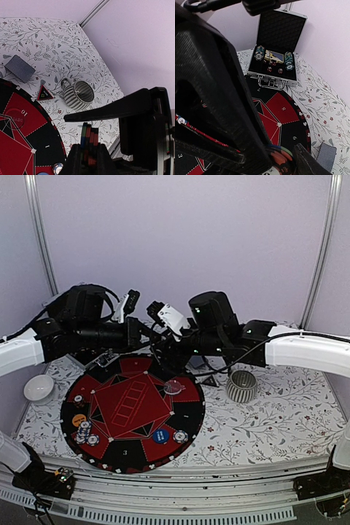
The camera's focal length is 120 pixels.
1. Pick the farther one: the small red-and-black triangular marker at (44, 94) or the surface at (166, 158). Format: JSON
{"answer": "small red-and-black triangular marker at (44, 94)"}
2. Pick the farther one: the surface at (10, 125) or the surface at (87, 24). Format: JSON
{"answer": "surface at (87, 24)"}
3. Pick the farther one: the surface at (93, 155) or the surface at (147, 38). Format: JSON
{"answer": "surface at (147, 38)"}
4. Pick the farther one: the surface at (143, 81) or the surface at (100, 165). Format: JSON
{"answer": "surface at (143, 81)"}
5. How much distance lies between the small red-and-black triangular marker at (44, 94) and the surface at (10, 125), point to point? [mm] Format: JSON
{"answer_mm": 153}
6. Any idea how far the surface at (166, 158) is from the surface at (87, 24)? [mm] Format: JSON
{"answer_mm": 885}
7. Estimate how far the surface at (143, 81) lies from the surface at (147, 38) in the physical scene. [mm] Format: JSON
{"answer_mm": 259}
